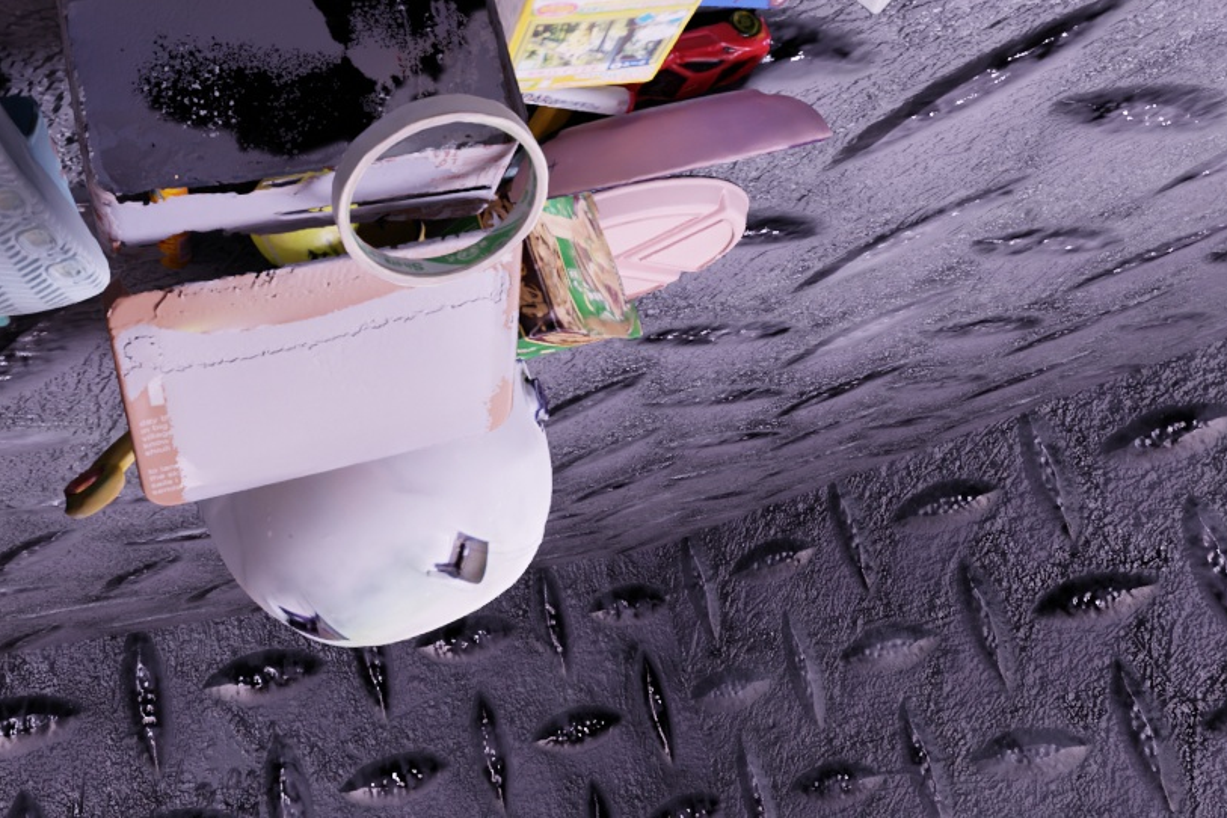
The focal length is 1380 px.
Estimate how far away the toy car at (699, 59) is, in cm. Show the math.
Endpoints: (630, 87), (765, 57)
Real size ≈ 7.7 cm
Apparent size = sqrt((765 - 630)^2 + (87 - 57)^2) = 138 px
Distance from the camera = focal length * real size / apparent size = 1380 * 7.7 / 138 = 77.0 cm
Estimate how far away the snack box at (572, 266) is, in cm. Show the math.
Endpoints: (581, 193), (581, 346)
Real size ≈ 10.3 cm
Apparent size = 346 - 193 = 153 px
Distance from the camera = focal length * real size / apparent size = 1380 * 10.3 / 153 = 92.9 cm
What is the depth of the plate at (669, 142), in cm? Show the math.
Endpoints: (549, 166), (813, 108)
Real size ≈ 16.0 cm
Apparent size = sqrt((813 - 549)^2 + (166 - 108)^2) = 270 px
Distance from the camera = focal length * real size / apparent size = 1380 * 16.0 / 270 = 81.8 cm
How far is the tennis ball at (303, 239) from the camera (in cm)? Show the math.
Endpoints: (254, 245), (337, 229)
Real size ≈ 5.0 cm
Apparent size = sqrt((337 - 254)^2 + (245 - 229)^2) = 85 px
Distance from the camera = focal length * real size / apparent size = 1380 * 5.0 / 85 = 81.2 cm
